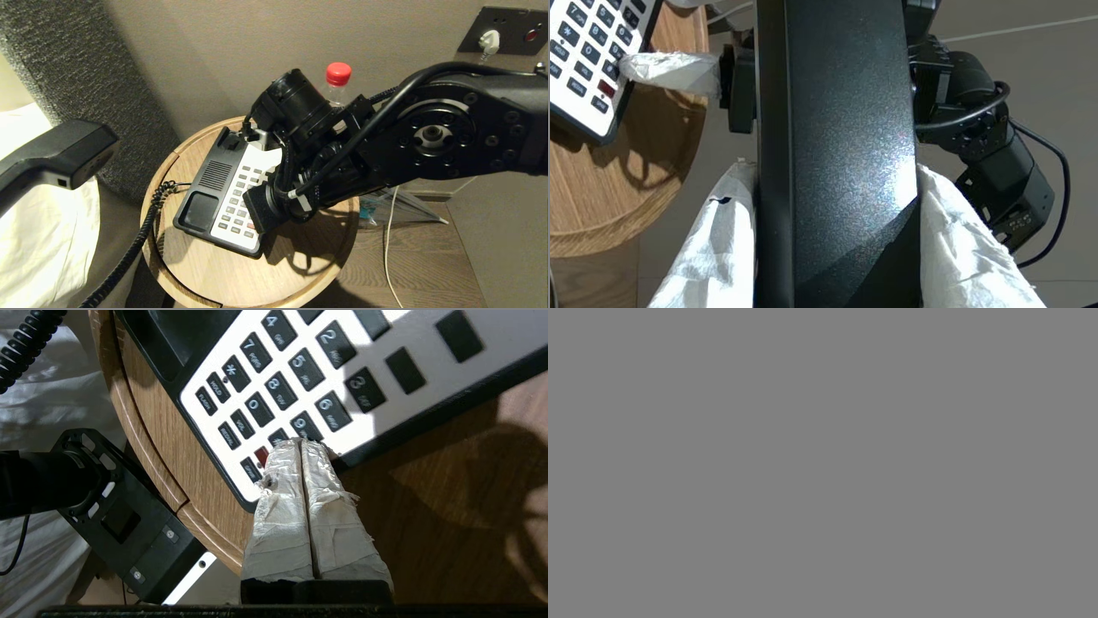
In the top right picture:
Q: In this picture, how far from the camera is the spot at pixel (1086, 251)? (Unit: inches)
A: roughly 37.2 inches
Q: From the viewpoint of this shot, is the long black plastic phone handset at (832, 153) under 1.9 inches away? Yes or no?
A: no
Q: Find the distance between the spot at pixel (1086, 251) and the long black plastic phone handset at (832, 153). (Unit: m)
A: roughly 0.995 metres
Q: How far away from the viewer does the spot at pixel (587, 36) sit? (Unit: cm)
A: roughly 33.5 centimetres
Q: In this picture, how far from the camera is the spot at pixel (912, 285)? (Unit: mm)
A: roughly 98 millimetres
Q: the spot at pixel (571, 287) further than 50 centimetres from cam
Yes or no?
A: yes
